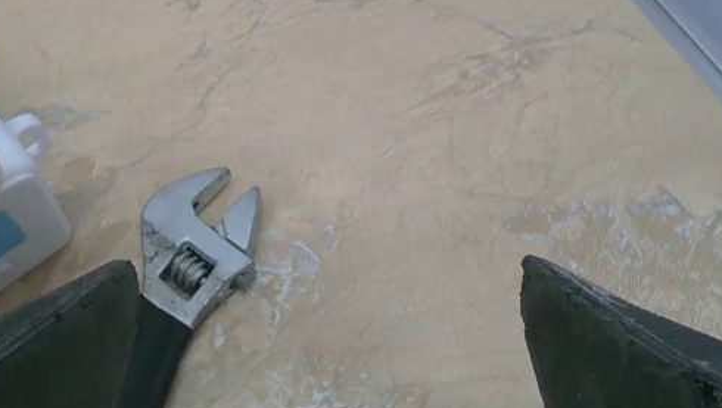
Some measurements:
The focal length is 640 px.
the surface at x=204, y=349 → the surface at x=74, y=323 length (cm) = 11.7
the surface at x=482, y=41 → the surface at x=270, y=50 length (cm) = 10.2
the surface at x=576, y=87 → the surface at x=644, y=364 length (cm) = 22.1
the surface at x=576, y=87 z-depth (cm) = 29.1
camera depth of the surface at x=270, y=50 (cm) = 30.0
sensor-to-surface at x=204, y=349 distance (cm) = 22.2
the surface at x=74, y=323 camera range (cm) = 10.9
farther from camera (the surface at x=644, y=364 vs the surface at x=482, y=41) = surface at x=482, y=41
